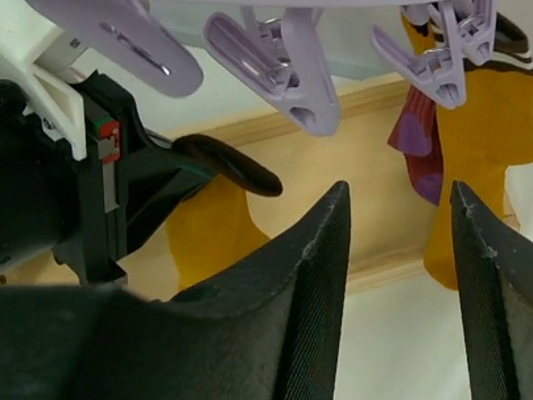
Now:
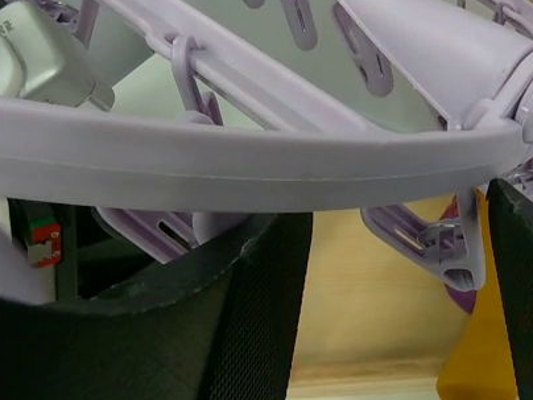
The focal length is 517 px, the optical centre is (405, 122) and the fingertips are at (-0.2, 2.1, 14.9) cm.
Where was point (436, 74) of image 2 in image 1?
out of view
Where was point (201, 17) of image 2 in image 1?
out of view
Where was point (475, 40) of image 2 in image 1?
out of view
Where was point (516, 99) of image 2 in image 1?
out of view
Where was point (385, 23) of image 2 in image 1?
out of view
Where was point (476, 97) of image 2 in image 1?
out of view
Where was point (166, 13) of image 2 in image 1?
out of view
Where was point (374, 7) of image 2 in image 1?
out of view
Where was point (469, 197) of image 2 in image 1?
[452, 16]
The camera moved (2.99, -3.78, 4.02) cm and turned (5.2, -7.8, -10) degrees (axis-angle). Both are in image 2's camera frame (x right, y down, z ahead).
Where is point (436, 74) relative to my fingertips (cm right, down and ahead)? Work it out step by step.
In image 1: out of view, so can't triangulate
Depth by eye ≈ 14.4 cm
Right of the camera = (x - centre x) × depth / focal length = (436 - 405) × 14.4 / 517 = 0.9 cm
Down from the camera = (y - centre y) × depth / focal length = (74 - 122) × 14.4 / 517 = -1.3 cm
From the fingertips = (right, down, depth) - fingertips = (0.9, -1.3, 14.4) - (-0.2, 2.1, 14.9) = (1.1, -3.4, -0.5) cm
Would closing now pinch that exact spot? no
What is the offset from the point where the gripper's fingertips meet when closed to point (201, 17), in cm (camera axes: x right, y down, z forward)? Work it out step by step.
In image 1: out of view, so can't triangulate
Depth by eye ≈ 13.0 cm
Right of the camera = (x - centre x) × depth / focal length = (201 - 405) × 13.0 / 517 = -5.1 cm
Down from the camera = (y - centre y) × depth / focal length = (17 - 122) × 13.0 / 517 = -2.6 cm
From the fingertips = (right, down, depth) - fingertips = (-5.1, -2.6, 13.0) - (-0.2, 2.1, 14.9) = (-4.9, -4.7, -1.9) cm
Would closing now pinch that exact spot? no
